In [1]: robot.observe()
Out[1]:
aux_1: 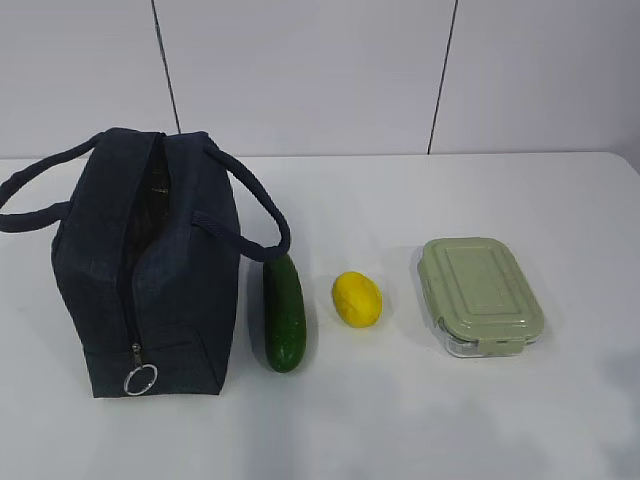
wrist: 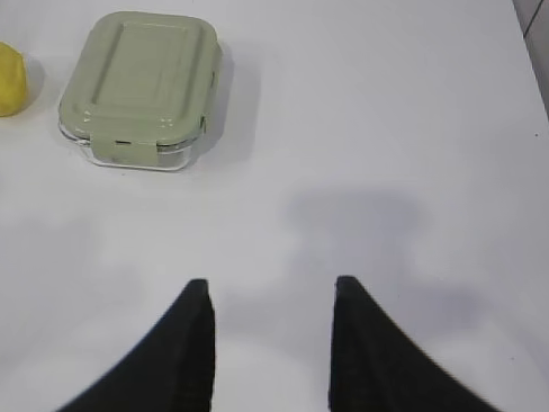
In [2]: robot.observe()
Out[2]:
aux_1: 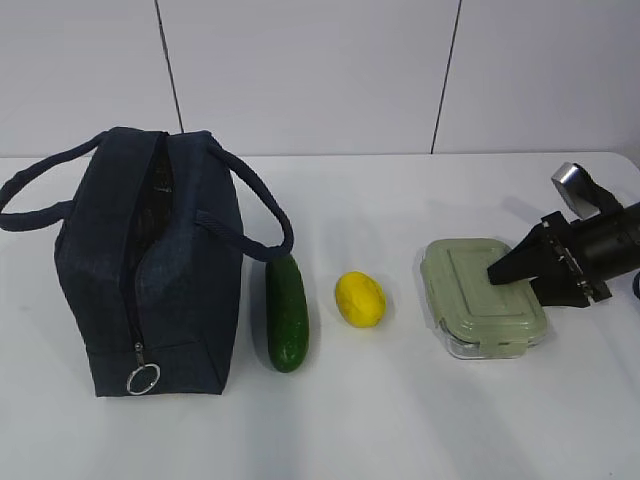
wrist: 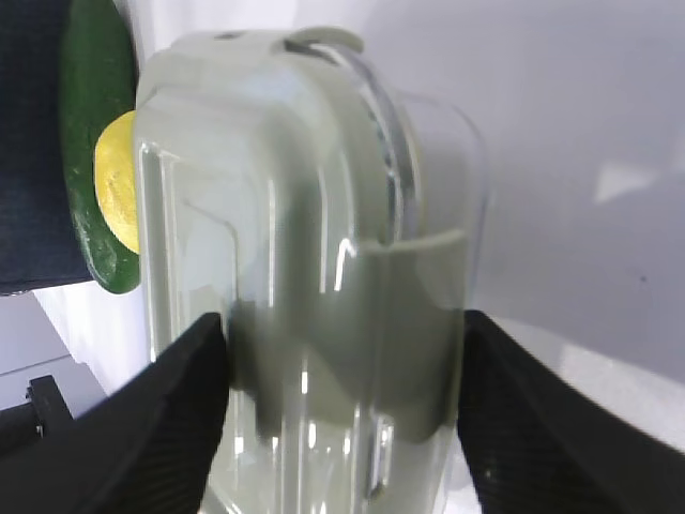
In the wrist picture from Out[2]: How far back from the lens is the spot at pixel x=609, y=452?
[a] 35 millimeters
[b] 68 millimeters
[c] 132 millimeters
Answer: b
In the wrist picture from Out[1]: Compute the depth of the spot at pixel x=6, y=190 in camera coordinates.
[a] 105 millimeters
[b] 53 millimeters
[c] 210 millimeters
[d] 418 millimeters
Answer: d
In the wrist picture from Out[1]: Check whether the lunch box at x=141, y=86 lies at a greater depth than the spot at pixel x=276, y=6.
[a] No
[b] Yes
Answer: a
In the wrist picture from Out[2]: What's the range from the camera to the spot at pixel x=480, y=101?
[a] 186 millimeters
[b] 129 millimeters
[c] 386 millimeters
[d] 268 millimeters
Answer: b
